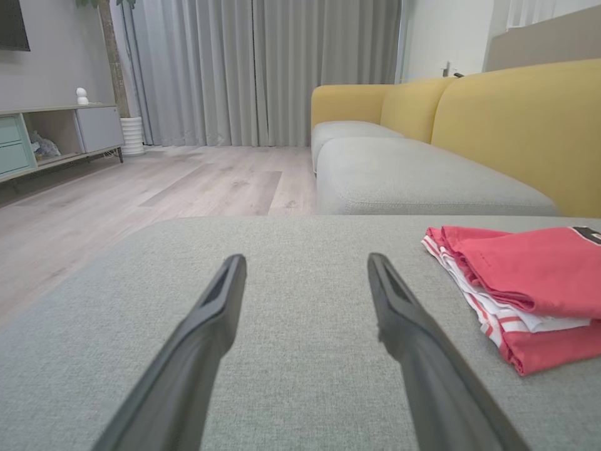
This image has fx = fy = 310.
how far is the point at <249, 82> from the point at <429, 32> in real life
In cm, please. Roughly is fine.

190

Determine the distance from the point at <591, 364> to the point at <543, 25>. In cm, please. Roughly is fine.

162

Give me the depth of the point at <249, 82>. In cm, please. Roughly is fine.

348

